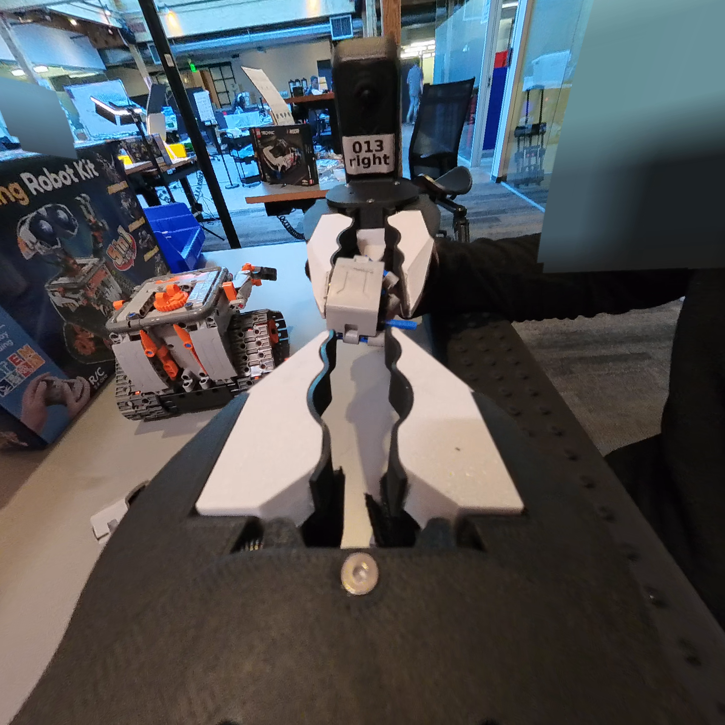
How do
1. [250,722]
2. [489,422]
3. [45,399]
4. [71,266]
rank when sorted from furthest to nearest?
[71,266] > [45,399] > [489,422] > [250,722]

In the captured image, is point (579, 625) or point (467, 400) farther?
point (467, 400)

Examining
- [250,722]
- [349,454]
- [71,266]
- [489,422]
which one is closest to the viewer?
[250,722]

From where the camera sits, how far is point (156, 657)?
41mm

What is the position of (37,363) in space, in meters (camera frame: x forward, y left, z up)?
(0.298, 0.318, -0.001)

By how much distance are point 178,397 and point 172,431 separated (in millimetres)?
39

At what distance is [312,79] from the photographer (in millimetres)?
3642

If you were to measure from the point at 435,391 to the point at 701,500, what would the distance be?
30.1 centimetres

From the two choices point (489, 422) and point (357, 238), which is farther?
point (357, 238)

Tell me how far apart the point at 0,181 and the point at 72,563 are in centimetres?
33.5

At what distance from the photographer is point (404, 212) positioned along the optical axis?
217mm

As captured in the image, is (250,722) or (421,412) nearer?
(250,722)

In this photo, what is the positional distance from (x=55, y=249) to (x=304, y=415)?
0.409 meters

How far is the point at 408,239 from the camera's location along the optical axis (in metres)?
0.191

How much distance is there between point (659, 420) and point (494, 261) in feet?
4.190

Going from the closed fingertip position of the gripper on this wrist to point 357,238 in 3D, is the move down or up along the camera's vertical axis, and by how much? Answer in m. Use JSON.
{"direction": "up", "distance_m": 0.075}

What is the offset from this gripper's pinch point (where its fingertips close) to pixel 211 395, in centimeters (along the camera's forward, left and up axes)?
(15.1, 15.1, -4.8)

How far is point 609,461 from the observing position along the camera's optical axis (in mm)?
370

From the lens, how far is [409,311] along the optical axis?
15.7cm

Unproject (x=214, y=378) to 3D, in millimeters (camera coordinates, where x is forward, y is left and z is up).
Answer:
(284, 138, -15)

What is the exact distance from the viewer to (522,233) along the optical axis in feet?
8.450

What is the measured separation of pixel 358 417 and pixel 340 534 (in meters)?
0.107

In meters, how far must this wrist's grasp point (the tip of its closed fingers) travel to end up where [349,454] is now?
0.152

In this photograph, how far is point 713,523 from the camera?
0.753ft

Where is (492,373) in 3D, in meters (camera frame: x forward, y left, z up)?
(0.298, -0.128, -0.011)

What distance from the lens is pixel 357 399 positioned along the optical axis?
31.6 cm

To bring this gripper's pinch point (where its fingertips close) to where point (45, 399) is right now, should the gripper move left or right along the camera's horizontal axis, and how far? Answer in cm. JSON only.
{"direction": "left", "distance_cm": 31.7}
